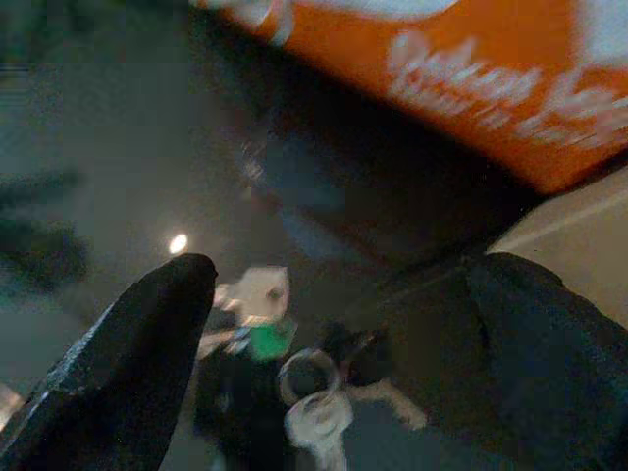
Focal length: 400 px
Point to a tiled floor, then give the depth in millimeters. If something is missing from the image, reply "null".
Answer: null
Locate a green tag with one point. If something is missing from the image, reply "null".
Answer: x=270, y=340
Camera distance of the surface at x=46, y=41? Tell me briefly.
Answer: 221 mm, roughly.
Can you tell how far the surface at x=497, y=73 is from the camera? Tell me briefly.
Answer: Approximately 145 mm.
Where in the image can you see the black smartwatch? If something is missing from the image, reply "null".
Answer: null
